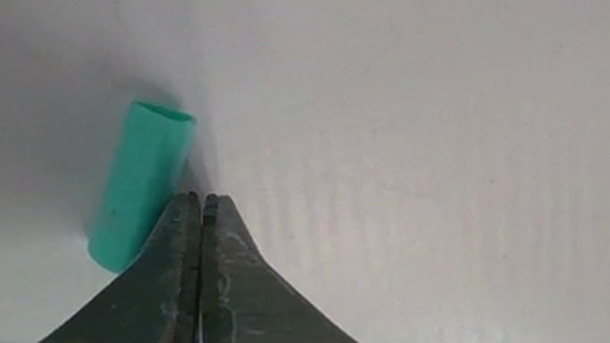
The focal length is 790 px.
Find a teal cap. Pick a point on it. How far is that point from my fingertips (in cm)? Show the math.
Where the fingertips would meet: at (202, 215), depth: about 14.9 cm
Teal cap: at (159, 128), depth: about 14.3 cm
Ahead = object depth - fingertip depth = 14.3 - 14.9 = -0.6 cm
Right of the fingertips: about -0.8 cm
Down from the fingertips: about -1.6 cm
Distance = sqrt(ahead^2 + right^2 + down^2) = sqrt((-0.6)^2 + (-0.8)^2 + (-1.6)^2) = 1.9 cm
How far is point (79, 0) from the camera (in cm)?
13.7
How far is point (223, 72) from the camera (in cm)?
14.7
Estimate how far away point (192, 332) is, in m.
0.093
